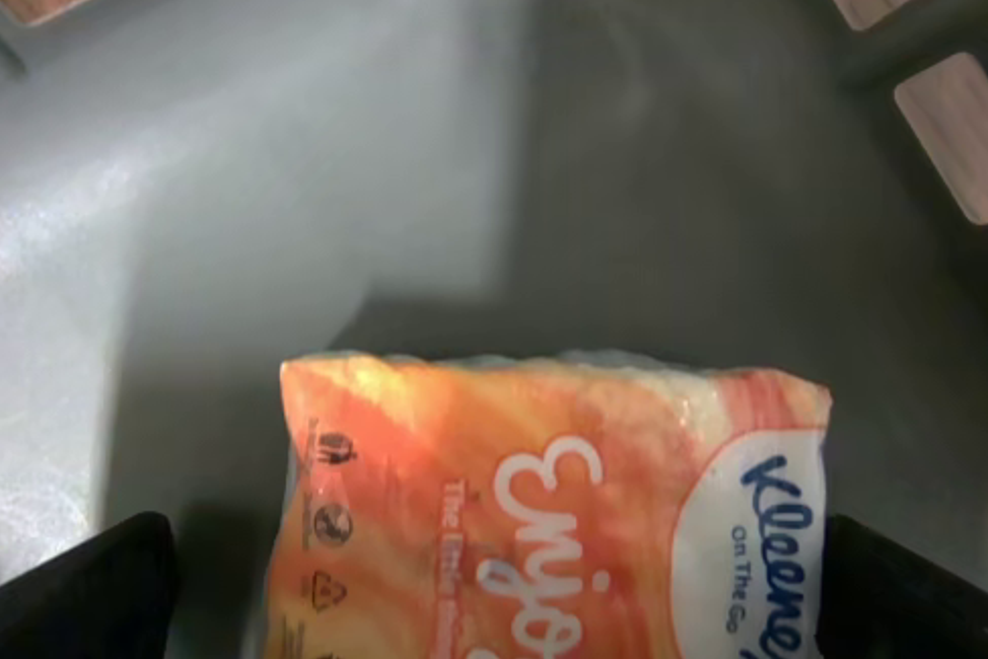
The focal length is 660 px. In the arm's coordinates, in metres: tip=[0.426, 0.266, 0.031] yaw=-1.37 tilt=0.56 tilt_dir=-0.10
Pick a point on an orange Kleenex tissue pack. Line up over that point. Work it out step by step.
Orange Kleenex tissue pack: at (540, 522)
Where the gripper would land: (477, 552)
Error right in the image ≈ 0.004 m
Error up in the image ≈ 0.008 m
Image right, in the arm's axes = (cos(yaw), sin(yaw)) = (cos(-1.37), sin(-1.37)) = (0.199, -0.980)
Image up, in the arm's axes = (-sin(yaw), cos(yaw)) = (0.980, 0.199)
Move = error right * image right + error up * image up = 0.004 * (0.199, -0.980) + 0.008 * (0.980, 0.199) = (0.009, -0.002) m
New position = tip + move = (0.426, 0.266) + (0.009, -0.002) = (0.435, 0.264) m
Distance to move = sqrt(0.009^2 + (-0.002)^2) = 0.009 m
Lined up before the move (within 0.02 m)? 0.009 < 0.02, so yes
